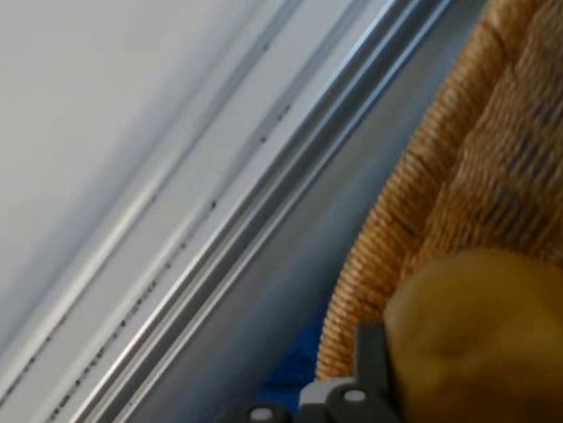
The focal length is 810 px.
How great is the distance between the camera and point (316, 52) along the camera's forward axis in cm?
39.0

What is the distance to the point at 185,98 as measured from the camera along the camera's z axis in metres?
0.431

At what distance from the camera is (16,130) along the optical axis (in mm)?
482

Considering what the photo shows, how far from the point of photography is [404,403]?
0.152 metres

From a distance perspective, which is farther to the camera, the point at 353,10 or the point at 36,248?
the point at 36,248

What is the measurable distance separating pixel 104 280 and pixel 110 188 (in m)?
0.050

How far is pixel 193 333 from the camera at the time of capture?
41.2cm

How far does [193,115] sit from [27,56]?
0.401 ft

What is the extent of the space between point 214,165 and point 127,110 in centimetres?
6.9

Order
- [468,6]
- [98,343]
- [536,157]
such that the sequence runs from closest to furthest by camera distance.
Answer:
[536,157] → [468,6] → [98,343]

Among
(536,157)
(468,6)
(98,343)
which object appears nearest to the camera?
(536,157)

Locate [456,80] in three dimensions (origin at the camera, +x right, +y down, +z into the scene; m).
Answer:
(0.057, -0.042, 0.259)

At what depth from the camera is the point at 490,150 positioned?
0.266 m

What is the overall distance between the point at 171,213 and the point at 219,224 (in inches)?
1.33

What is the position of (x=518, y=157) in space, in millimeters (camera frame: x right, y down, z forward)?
(79, -18, 265)

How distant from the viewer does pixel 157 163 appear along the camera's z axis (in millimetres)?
434

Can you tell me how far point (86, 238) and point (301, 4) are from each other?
17.2cm

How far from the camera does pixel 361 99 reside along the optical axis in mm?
384

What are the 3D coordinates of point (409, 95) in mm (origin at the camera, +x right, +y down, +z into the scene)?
(60, -54, 376)

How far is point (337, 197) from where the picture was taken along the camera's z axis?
0.387m

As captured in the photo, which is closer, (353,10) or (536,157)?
(536,157)

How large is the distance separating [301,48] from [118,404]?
0.673 feet

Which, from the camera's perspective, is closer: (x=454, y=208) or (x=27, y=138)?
(x=454, y=208)
